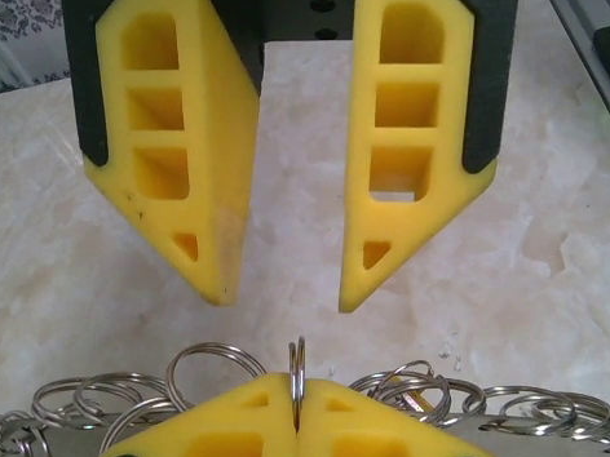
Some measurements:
The surface at (256, 70) is how far from the surface at (529, 214), in inches? Use a full sentence.
A straight line from the surface at (529, 214) to the surface at (256, 70) would be 10.7 inches long.
Distance, the surface at (62, 225) to the surface at (374, 21), in inches? Use a full sentence.
The distance of the surface at (62, 225) from the surface at (374, 21) is about 18.1 inches.
Say how far the surface at (513, 291) is from the surface at (217, 404). Give it in inches. Use a full sentence.
The real-world distance between the surface at (513, 291) and the surface at (217, 404) is approximately 10.9 inches.
What's the camera's distance to the surface at (513, 291), in inches? Use a full sentence.
The distance from the camera to the surface at (513, 291) is 12.5 inches.
Depth estimate for the surface at (217, 404), please. Give it in inches. Use a full sentence.
The surface at (217, 404) has a depth from the camera of 3.1 inches.
ok so the surface at (529, 214) and the surface at (374, 21), which one is further away from the camera in this shot
Use a full sentence.
Of the surface at (529, 214) and the surface at (374, 21), the one farther from the camera is the surface at (529, 214).
Is the camera more than 32 inches away from the surface at (62, 225)? (yes/no)
no
